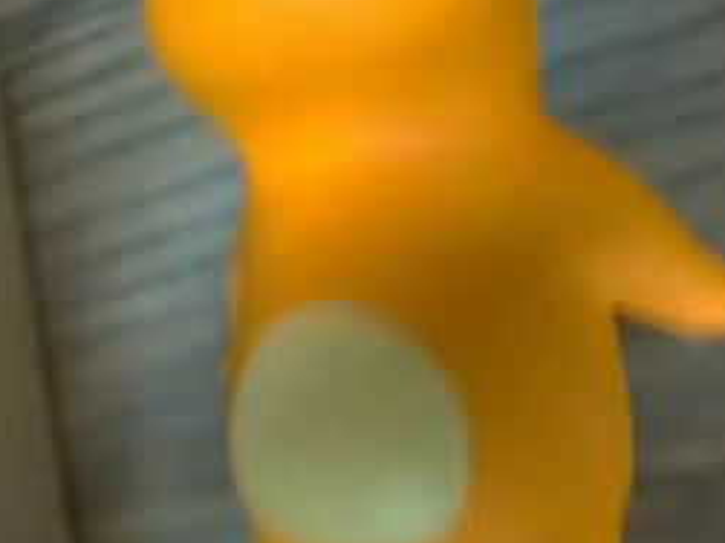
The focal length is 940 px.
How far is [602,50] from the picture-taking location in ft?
0.628

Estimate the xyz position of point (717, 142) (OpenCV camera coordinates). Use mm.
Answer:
(71, -26, 192)

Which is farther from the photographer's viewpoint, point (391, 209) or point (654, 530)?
point (654, 530)

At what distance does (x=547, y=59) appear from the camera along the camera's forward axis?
0.192 metres

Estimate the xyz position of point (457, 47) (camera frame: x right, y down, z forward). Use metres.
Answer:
(0.013, -0.032, 0.136)

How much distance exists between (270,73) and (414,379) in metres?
0.049

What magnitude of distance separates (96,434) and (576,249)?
0.389 feet

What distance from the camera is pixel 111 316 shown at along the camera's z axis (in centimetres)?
20.4

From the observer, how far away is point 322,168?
0.139 m

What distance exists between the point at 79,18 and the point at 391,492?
0.412 feet

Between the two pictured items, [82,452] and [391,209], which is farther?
[82,452]

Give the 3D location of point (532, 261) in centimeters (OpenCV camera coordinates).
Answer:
(2.5, -0.1, 13.9)

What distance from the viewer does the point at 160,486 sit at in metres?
0.208

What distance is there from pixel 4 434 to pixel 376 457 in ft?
0.284

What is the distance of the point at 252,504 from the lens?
0.139m

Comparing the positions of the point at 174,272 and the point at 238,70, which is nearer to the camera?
the point at 238,70

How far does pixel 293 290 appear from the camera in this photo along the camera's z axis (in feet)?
0.451

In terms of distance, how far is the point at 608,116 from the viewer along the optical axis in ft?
0.633

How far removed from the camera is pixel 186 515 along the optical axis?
209 millimetres

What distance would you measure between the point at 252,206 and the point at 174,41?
0.028 meters
